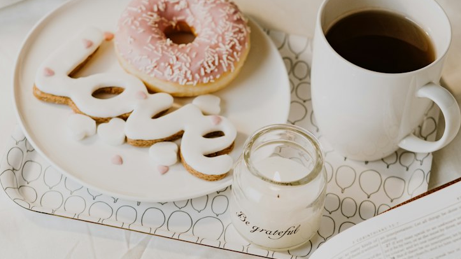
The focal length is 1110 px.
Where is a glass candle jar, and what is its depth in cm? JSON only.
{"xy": [278, 187], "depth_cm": 67.4}
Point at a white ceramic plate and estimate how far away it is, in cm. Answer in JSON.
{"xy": [97, 156], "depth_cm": 73.1}
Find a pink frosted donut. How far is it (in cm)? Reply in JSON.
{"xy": [181, 24], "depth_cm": 77.6}
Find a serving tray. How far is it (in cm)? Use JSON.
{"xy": [214, 209], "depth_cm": 73.1}
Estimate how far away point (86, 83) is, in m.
0.744
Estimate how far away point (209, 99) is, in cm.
75.2
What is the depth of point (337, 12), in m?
0.715
